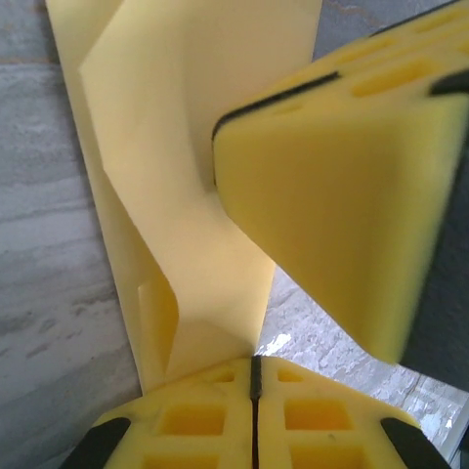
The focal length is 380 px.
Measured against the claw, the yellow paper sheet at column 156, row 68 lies left.
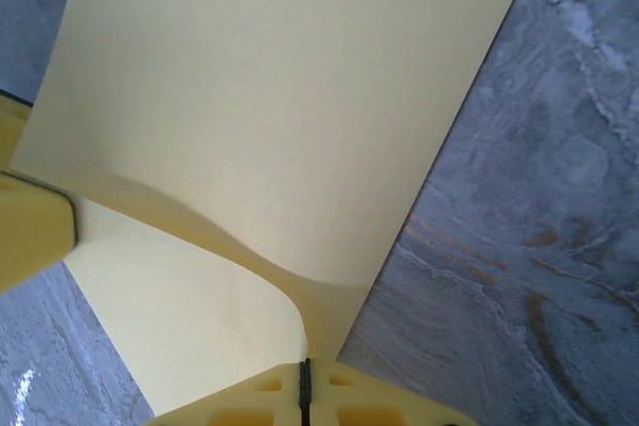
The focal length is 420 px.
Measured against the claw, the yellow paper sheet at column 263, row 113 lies left.
